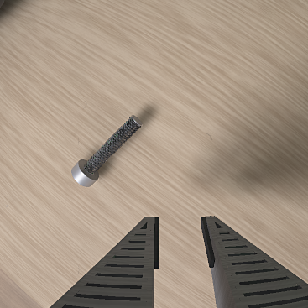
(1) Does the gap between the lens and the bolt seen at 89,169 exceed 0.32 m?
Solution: no
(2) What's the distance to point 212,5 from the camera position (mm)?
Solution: Roughly 128 mm from the viewpoint.
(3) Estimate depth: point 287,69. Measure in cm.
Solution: Point 287,69 sits about 12.3 cm away.
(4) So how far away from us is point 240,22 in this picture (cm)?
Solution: I'd say 12.6 cm.
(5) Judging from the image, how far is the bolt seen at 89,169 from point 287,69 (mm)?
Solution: Roughly 119 mm in a straight line.
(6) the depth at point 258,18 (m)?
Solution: About 0.123 m.
